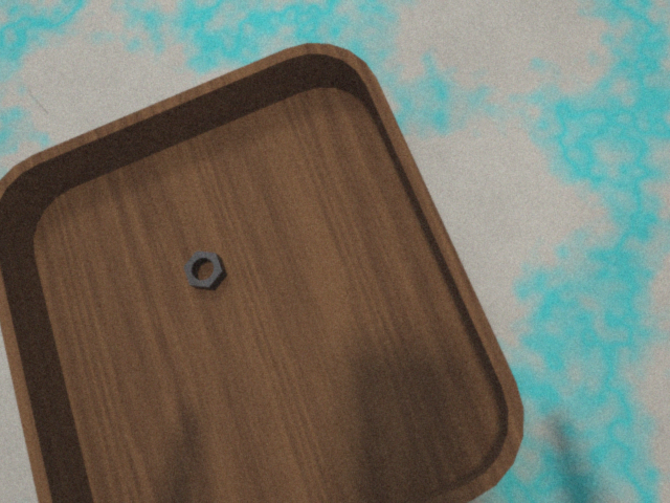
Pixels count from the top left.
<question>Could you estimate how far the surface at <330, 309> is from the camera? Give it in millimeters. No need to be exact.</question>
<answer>171 millimetres.</answer>
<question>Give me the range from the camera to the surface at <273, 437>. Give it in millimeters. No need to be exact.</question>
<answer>164 millimetres.</answer>
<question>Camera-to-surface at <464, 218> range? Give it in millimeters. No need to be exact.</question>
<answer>175 millimetres.</answer>
